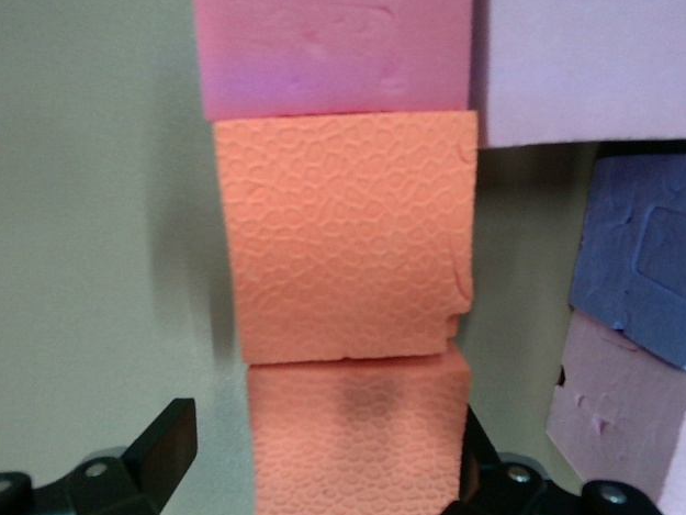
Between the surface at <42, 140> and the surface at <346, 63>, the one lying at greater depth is the surface at <42, 140>.
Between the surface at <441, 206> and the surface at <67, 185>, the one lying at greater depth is the surface at <67, 185>.
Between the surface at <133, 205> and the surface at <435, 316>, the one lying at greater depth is the surface at <133, 205>.
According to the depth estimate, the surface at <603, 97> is 0.097 m from the camera.
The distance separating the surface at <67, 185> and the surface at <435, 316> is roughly 0.138 m.
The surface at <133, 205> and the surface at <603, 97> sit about 0.151 m from each other.
